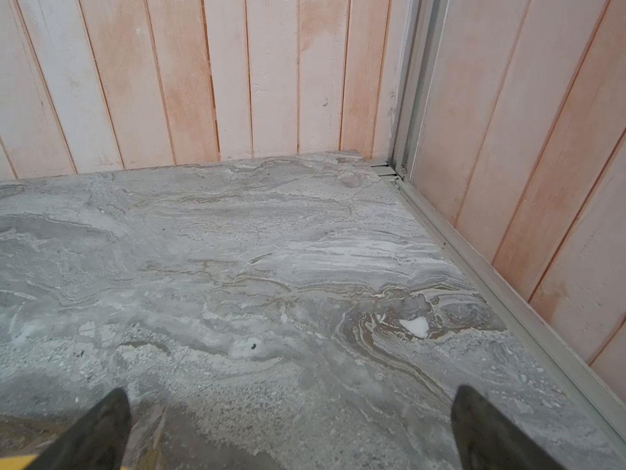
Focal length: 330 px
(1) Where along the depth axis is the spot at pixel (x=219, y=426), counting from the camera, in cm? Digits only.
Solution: 20.0
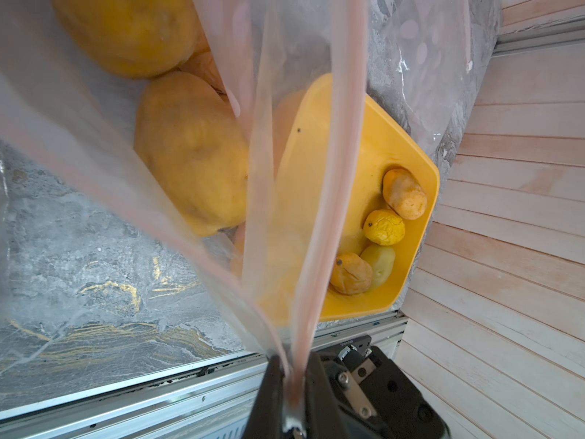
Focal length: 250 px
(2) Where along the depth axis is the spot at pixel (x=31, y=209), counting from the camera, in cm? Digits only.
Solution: 17.5
